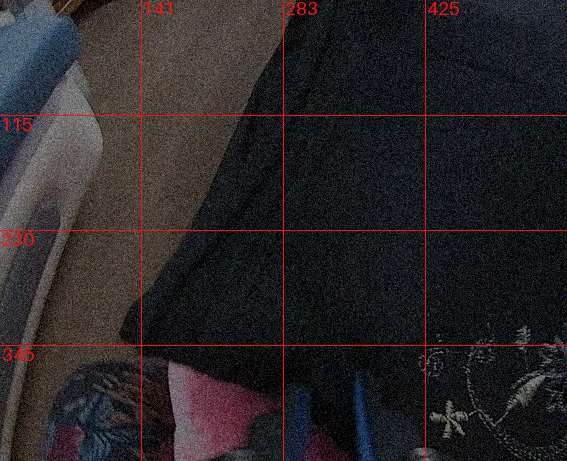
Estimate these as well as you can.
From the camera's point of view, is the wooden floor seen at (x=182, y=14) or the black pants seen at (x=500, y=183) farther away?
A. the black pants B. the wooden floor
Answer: B. the wooden floor
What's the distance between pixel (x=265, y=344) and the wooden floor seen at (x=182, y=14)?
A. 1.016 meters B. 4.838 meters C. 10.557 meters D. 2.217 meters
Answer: A. 1.016 meters
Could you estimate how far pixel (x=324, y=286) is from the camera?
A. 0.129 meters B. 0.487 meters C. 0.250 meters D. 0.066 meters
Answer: A. 0.129 meters
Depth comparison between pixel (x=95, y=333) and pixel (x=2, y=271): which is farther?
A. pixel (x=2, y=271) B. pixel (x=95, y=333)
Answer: B. pixel (x=95, y=333)
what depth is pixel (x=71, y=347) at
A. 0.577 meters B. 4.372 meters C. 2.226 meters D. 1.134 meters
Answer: A. 0.577 meters
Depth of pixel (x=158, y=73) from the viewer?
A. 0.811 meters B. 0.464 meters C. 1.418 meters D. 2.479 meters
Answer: A. 0.811 meters
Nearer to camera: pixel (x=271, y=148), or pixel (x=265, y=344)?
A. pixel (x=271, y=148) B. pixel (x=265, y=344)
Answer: B. pixel (x=265, y=344)
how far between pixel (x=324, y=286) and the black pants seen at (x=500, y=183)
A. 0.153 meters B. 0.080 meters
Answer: B. 0.080 meters
